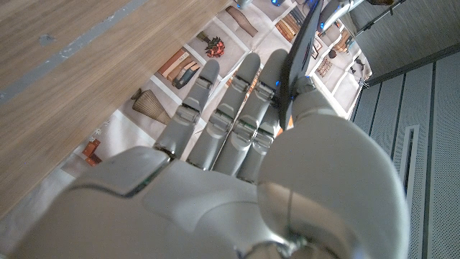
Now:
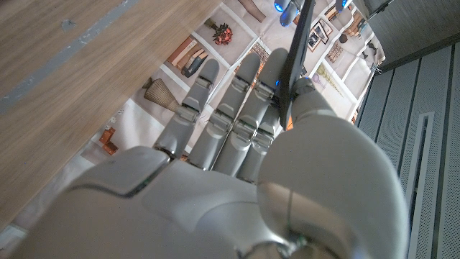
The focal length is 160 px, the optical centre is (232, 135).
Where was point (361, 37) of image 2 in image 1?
[349, 53]
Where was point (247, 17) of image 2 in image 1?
[240, 31]
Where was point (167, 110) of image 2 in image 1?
[156, 121]
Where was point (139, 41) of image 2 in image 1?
[127, 54]
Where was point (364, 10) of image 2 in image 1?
[352, 27]
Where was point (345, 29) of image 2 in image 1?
[334, 45]
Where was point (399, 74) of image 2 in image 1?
[386, 87]
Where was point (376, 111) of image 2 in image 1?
[365, 123]
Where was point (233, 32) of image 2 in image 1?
[226, 45]
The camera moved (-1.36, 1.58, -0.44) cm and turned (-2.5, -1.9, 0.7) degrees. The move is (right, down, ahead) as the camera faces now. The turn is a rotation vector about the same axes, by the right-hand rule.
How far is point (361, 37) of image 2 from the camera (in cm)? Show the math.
In image 1: (349, 53)
Lens distortion: small, but non-square pixels can throw off triangulation
Depth by eye ≈ 90.9 cm
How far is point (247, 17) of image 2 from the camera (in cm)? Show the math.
In image 1: (240, 31)
Lens distortion: small, but non-square pixels can throw off triangulation
Depth by eye ≈ 66.2 cm
